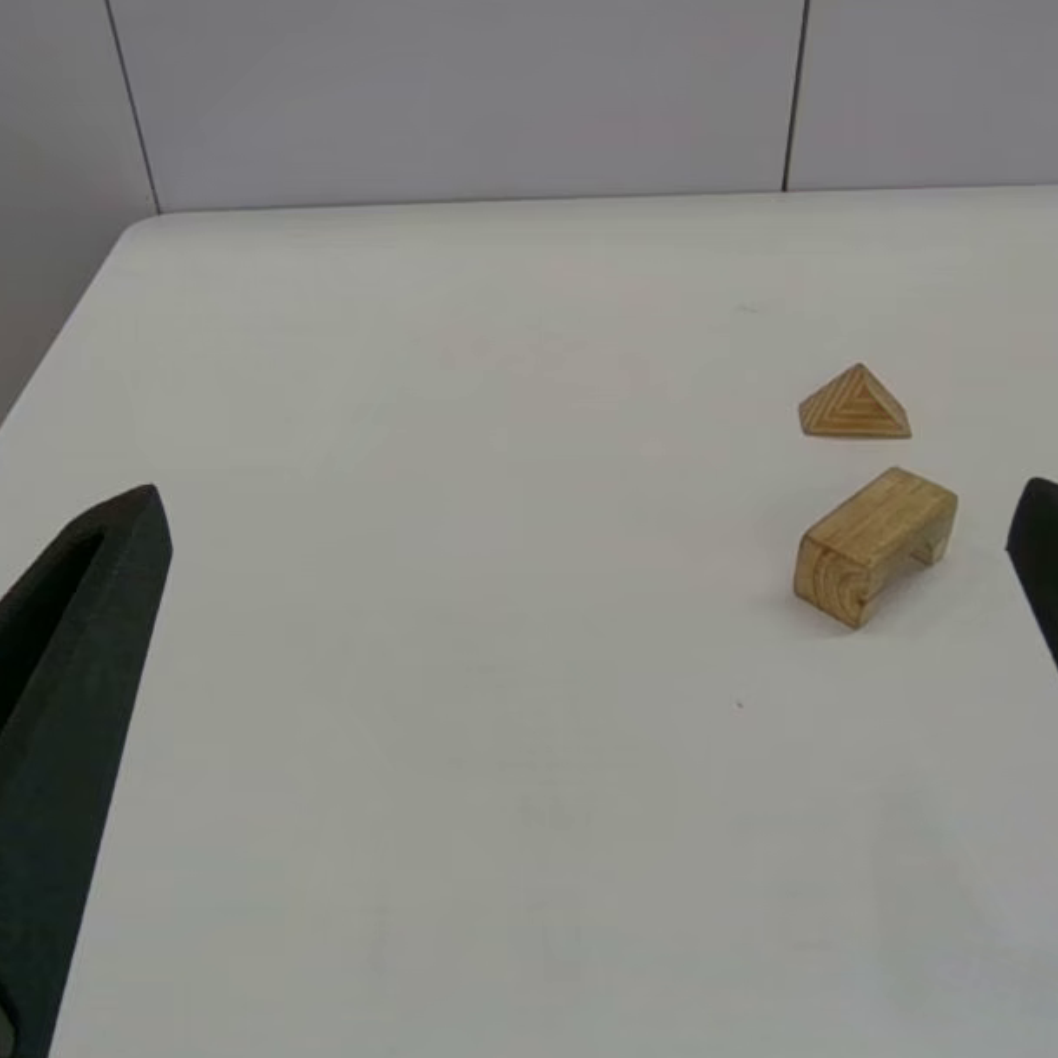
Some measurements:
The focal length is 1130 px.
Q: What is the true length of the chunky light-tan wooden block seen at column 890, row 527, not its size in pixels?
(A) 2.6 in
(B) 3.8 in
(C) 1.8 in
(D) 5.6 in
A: A
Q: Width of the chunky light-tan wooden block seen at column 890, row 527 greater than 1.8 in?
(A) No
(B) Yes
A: A
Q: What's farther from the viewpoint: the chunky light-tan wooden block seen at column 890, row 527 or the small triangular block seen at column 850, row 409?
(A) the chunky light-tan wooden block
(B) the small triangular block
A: B
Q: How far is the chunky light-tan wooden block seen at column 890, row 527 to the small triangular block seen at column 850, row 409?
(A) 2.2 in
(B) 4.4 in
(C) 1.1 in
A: B
